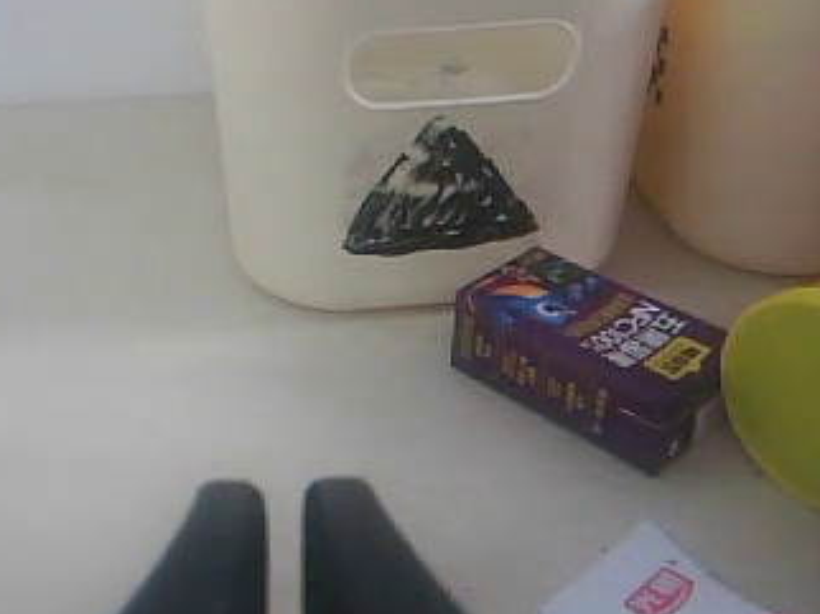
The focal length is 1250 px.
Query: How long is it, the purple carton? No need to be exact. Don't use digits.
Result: nine centimetres
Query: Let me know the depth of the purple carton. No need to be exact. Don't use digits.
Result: forty centimetres
